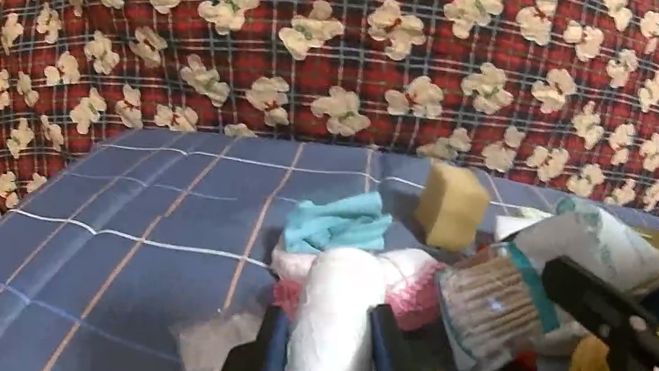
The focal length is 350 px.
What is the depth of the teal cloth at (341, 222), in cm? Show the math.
Real size: about 7.3 cm
Edge pixels: (285, 225), (392, 220)
Size in pixels = sqrt((392 - 285)^2 + (225 - 220)^2) = 107 px
Distance from the camera = focal length * real size / size in pixels = 350 * 7.3 / 107 = 23.9 cm
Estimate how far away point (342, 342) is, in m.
0.106
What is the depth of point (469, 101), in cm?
42.1
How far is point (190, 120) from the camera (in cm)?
48.1
